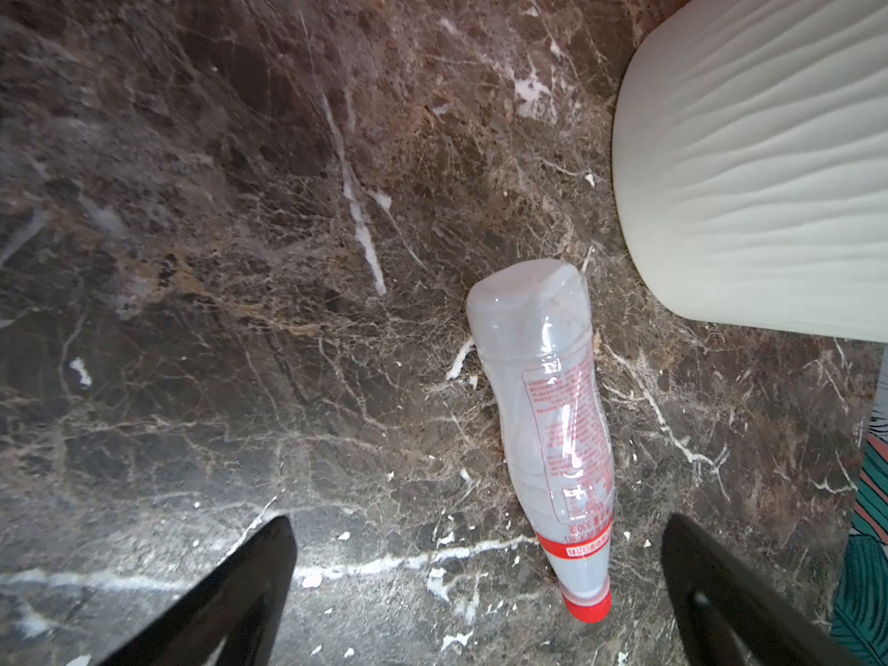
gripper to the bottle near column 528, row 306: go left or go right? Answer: right
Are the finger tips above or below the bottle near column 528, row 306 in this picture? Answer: below
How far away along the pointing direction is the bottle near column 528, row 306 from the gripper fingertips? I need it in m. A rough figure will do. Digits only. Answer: 0.08
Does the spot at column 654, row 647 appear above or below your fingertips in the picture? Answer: below
